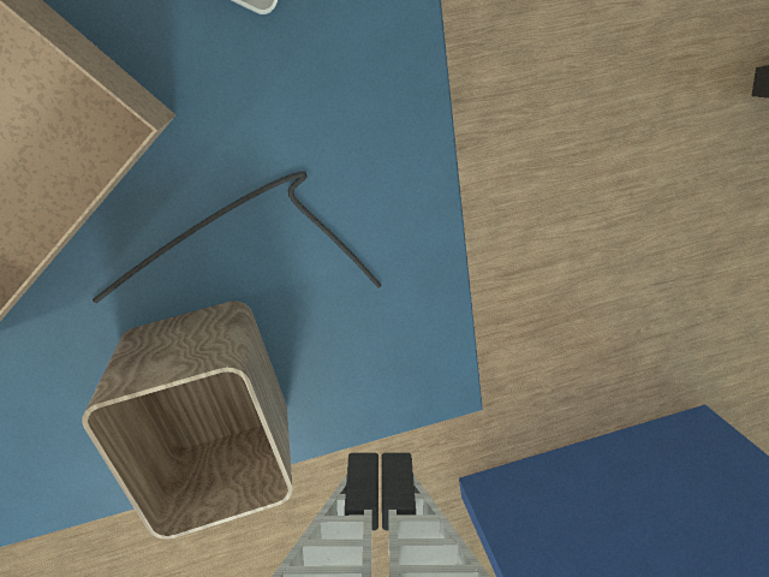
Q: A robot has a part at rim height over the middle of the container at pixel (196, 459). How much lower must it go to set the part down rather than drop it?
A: 100 millimetres
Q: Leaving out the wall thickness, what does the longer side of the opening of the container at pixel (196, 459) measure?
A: 131 millimetres
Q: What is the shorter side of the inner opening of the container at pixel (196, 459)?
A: 107 millimetres
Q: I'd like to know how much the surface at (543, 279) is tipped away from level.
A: 0 deg
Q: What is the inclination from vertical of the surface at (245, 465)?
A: 0 deg
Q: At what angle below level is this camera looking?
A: 62 deg
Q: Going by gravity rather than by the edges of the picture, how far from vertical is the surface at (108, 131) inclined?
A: 90 deg
